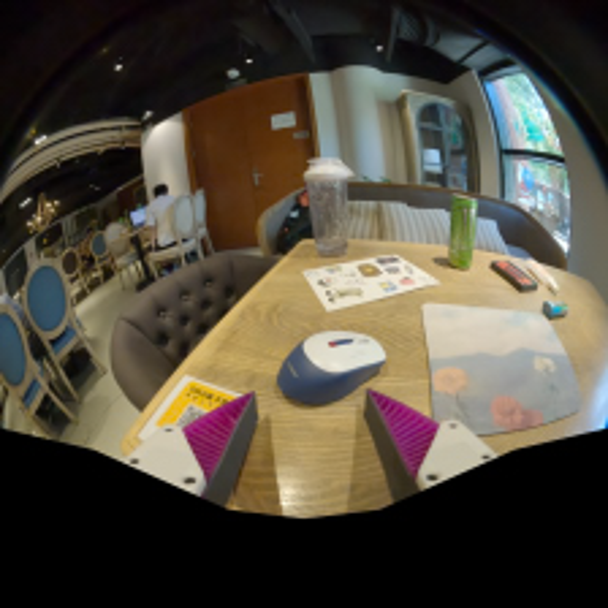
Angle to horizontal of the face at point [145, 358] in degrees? 63
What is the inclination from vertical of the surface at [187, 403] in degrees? 89
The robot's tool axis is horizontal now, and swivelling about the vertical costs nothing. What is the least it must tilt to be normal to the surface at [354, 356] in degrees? 73
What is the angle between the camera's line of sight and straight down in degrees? 60
